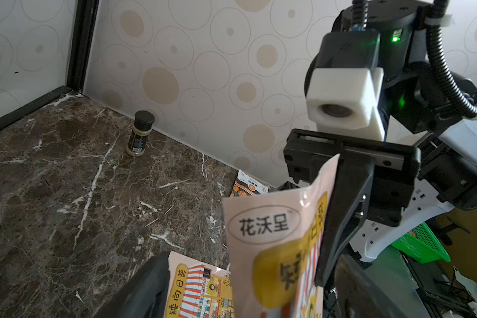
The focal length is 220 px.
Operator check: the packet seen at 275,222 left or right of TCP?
right
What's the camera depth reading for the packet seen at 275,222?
0.088 m
